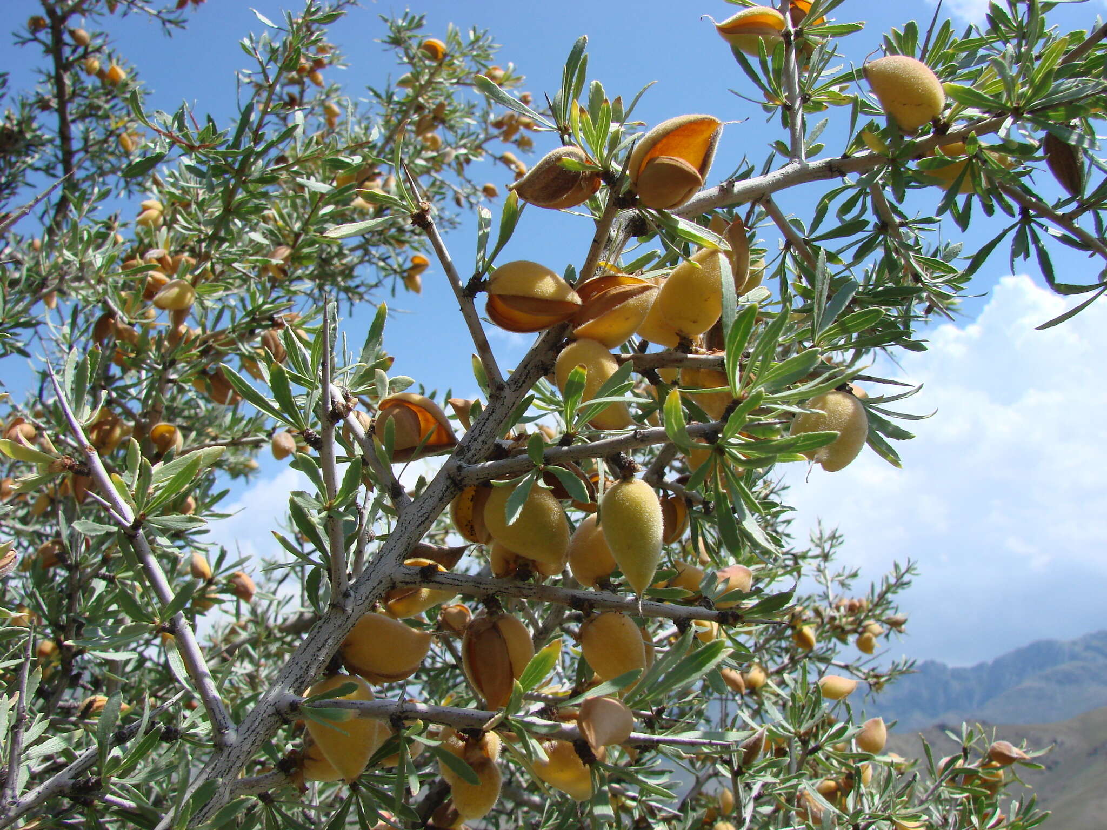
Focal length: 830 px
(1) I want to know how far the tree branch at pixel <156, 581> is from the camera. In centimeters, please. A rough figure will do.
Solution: It's about 19 cm away.
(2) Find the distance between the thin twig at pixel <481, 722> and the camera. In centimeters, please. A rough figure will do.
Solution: Depth: 18 cm.
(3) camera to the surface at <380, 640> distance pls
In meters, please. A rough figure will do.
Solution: About 0.20 m from the camera.
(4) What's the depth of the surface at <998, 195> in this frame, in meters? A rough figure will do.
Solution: I'd estimate 0.25 m.
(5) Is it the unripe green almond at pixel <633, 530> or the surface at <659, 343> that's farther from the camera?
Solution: The surface at <659, 343> lies farther out.
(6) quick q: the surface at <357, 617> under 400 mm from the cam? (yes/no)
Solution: Yes.
